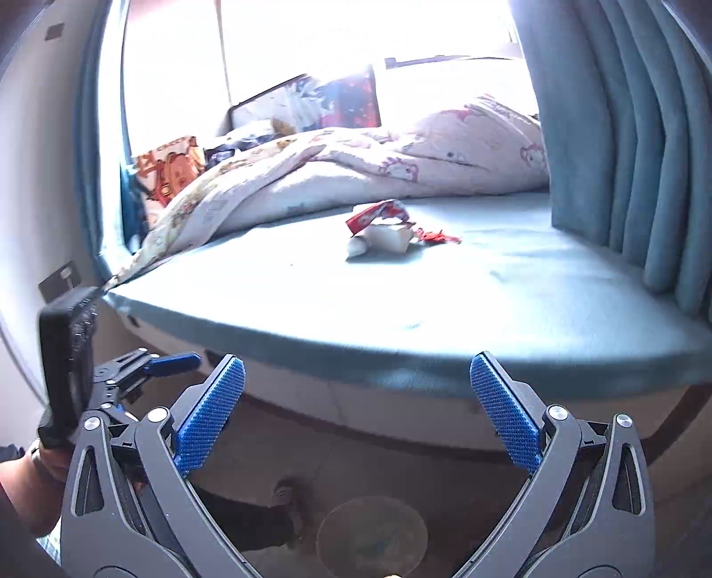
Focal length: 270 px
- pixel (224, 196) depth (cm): 65.5
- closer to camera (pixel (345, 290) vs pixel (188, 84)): pixel (345, 290)
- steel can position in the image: not in this picture
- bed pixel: (490, 285)
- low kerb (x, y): low kerb not found
